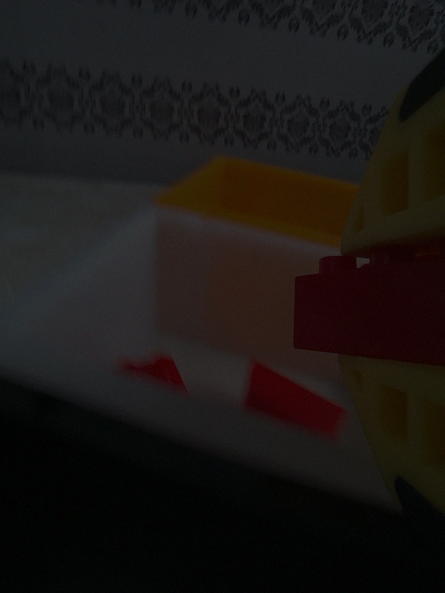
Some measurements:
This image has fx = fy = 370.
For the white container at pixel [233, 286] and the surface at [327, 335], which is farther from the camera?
The white container at pixel [233, 286]
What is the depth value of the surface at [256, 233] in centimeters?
18.3 centimetres
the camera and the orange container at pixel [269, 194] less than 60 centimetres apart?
Yes
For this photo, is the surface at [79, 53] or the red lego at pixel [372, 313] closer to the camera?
The red lego at pixel [372, 313]
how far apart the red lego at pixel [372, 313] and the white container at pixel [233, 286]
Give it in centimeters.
13.1 centimetres
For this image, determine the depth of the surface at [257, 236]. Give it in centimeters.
18.2 centimetres
